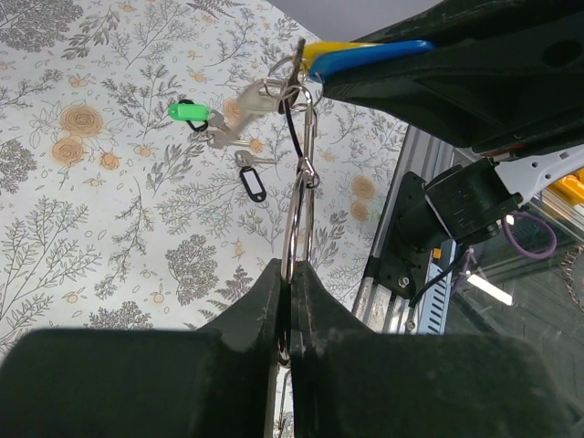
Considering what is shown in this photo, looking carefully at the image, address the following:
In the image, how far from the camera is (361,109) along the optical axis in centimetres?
57.7

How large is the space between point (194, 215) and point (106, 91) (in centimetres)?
17.9

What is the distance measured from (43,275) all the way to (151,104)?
22.4 cm

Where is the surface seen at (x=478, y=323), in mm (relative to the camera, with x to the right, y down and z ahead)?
(261, 141, 499)

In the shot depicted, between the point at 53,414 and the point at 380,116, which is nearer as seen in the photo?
the point at 53,414

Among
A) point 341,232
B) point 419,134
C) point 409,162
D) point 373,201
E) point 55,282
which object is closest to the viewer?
point 55,282

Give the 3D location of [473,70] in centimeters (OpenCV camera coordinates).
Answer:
(6.1, -5.2, 12.0)

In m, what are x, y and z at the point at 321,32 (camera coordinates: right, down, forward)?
(0.049, -0.346, 0.637)

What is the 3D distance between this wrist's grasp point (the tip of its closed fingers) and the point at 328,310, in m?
0.061

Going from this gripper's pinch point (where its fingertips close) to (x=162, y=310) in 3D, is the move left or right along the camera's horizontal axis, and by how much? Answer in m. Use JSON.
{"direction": "left", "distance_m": 0.122}

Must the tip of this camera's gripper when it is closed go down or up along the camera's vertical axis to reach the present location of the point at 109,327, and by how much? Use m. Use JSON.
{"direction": "down", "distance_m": 0.074}

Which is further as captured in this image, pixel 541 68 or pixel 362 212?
pixel 362 212

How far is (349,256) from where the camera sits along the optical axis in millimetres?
451

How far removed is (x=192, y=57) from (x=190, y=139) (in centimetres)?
13.3

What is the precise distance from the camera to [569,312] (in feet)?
1.944

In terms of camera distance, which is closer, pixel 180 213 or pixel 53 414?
pixel 53 414

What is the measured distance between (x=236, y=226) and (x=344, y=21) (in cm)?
44.5

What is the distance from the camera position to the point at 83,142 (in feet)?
1.210

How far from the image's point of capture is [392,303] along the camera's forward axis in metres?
0.451

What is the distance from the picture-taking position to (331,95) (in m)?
0.145

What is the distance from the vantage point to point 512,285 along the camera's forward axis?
0.560 metres

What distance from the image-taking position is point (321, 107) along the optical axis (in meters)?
0.539

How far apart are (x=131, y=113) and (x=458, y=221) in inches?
15.28

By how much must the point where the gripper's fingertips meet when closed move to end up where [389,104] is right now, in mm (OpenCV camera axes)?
(45, -71, 5)

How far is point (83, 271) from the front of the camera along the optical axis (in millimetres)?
323

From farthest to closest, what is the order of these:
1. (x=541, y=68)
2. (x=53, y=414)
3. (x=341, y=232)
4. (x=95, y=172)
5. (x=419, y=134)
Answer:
(x=419, y=134)
(x=341, y=232)
(x=95, y=172)
(x=541, y=68)
(x=53, y=414)

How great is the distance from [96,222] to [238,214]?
146 millimetres
